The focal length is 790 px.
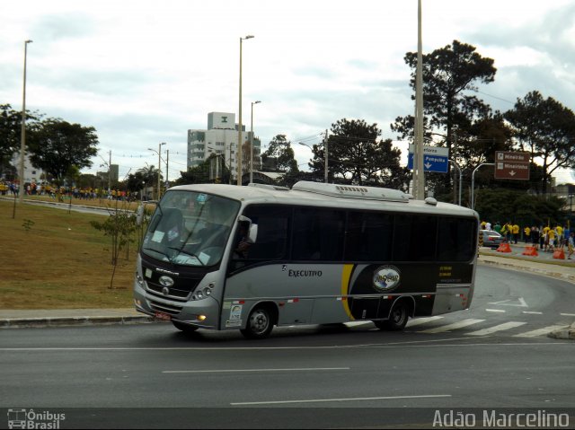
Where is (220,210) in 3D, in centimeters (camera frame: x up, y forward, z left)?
(9, 1584, 134)

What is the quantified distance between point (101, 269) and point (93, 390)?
20.1 metres

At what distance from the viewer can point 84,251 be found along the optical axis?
34.2 m

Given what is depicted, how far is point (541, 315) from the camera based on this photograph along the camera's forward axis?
79.4 feet

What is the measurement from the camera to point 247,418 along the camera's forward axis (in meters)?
8.39

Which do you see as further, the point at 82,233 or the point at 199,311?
the point at 82,233

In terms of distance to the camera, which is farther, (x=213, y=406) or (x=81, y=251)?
(x=81, y=251)

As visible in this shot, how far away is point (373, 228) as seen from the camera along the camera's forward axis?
1875cm

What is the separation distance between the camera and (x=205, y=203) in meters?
16.0

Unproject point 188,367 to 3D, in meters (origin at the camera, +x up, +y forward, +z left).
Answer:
(-2.31, 11.98, 1.50)

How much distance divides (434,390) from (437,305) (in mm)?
9652

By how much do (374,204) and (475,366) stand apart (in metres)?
6.03

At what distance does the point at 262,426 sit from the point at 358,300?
34.6 ft

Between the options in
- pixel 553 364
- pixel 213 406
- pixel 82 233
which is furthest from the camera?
pixel 82 233

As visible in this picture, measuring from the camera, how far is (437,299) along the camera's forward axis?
2044cm

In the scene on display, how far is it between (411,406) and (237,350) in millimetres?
5389

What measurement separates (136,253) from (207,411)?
30.2 m

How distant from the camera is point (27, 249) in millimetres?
32000

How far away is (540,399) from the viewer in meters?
10.6

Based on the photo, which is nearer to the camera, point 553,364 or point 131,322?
point 553,364

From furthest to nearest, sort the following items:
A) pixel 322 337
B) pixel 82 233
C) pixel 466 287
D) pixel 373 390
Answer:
pixel 82 233
pixel 466 287
pixel 322 337
pixel 373 390

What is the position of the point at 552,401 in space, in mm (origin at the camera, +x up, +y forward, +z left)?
(-2458, 10414, -3480)

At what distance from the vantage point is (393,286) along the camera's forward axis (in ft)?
63.0
